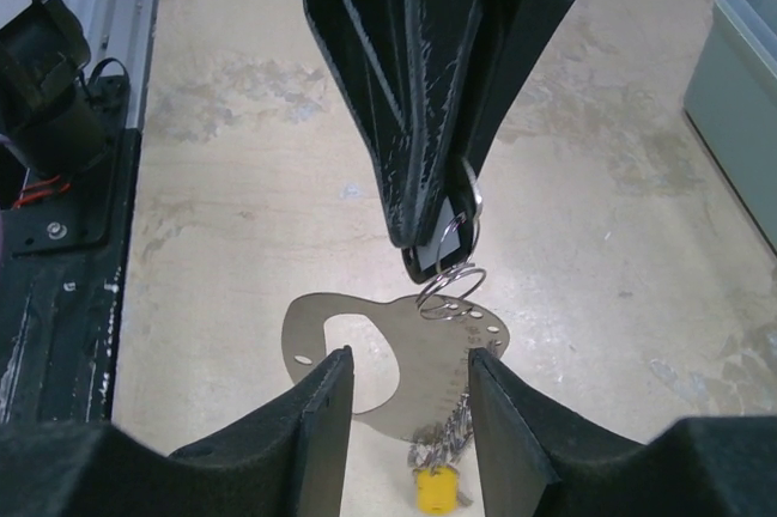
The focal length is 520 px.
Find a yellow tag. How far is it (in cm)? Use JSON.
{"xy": [435, 481], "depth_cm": 30.6}
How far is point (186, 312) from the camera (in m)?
0.38
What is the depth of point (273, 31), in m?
0.56
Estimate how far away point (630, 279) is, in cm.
39.7
